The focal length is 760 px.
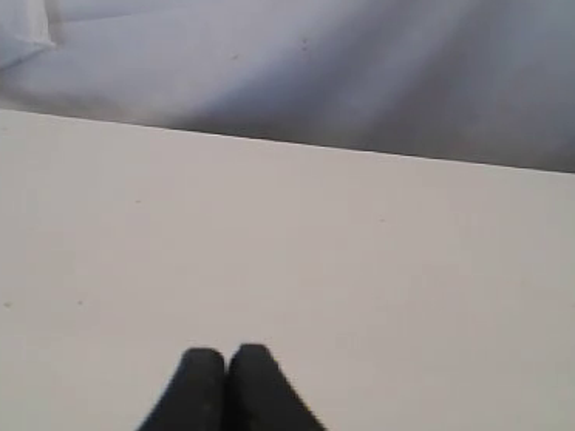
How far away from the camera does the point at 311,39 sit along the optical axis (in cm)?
83.9

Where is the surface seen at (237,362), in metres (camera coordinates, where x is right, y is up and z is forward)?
(-0.007, -0.022, 0.111)

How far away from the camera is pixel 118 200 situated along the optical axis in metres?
0.57

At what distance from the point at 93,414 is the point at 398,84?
23.51 inches

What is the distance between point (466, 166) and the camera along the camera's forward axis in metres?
0.70

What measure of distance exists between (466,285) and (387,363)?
11.1 centimetres

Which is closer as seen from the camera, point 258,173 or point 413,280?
point 413,280

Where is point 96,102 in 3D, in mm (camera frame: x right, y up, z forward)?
(-222, 132, 874)

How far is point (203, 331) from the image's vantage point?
44.7cm

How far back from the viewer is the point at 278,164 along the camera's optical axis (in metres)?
0.66

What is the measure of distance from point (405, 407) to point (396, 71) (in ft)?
1.73

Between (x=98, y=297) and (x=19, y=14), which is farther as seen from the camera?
(x=19, y=14)

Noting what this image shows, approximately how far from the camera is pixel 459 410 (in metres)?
0.42

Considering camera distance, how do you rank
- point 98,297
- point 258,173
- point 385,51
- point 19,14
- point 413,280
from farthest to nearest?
point 385,51
point 19,14
point 258,173
point 413,280
point 98,297

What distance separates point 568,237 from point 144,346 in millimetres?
350

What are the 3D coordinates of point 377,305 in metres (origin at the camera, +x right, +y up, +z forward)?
(0.058, -0.058, 0.494)

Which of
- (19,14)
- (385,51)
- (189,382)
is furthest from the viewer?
(385,51)

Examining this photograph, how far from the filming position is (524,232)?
1.981 ft

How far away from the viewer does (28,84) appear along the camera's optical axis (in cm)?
86.9

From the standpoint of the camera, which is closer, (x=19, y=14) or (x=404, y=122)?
(x=19, y=14)

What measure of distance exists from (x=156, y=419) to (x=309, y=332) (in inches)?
14.66

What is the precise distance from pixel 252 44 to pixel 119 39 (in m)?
0.15

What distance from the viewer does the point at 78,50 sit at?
33.43 inches
